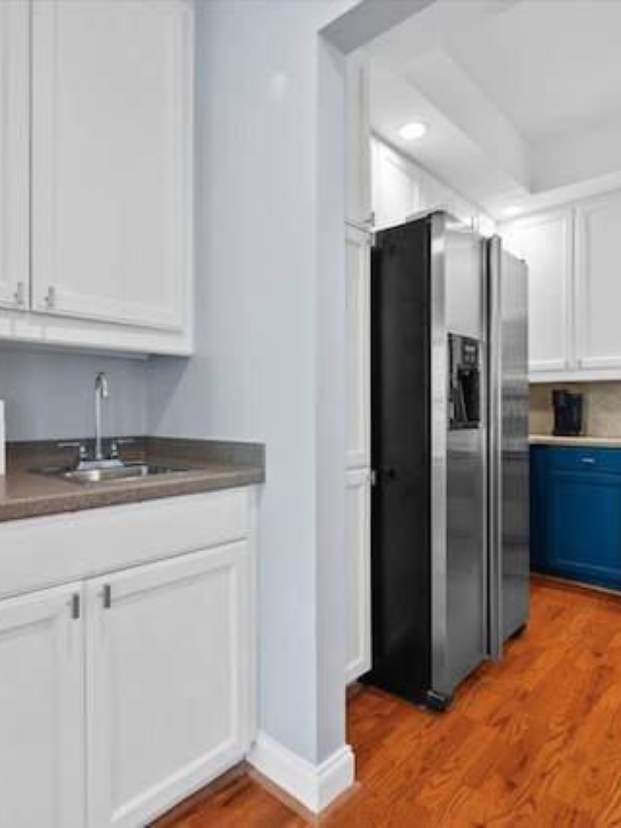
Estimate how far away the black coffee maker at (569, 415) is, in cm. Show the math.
Endpoints: (565, 389), (565, 436)
Physical size ≈ 32.6 cm
Size in pixels = 436 − 389 = 47 px
Focal length ≈ 530 px
Distance = focal length × physical size ÷ size in pixels = 530 × 32.6 ÷ 47 = 367.6 cm
